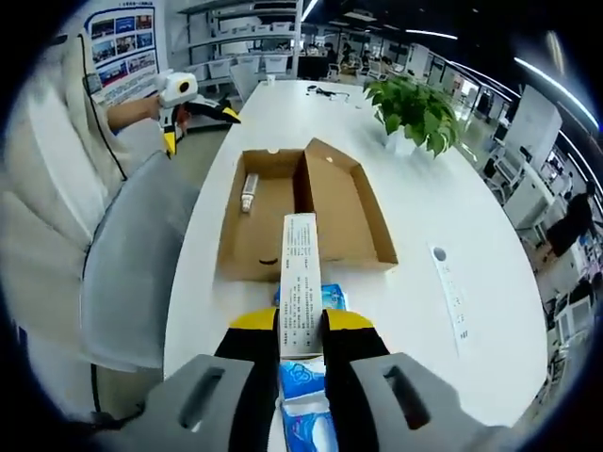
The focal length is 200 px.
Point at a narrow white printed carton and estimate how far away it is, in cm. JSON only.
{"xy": [301, 282], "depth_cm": 12.9}
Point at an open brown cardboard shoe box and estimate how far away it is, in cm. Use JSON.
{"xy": [311, 207], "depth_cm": 35.6}
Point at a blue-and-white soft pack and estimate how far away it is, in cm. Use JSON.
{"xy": [303, 386], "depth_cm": 20.9}
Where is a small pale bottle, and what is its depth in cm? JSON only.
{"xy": [249, 192], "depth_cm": 43.7}
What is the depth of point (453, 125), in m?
0.467
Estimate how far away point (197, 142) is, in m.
2.056
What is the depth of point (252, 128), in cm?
71.1
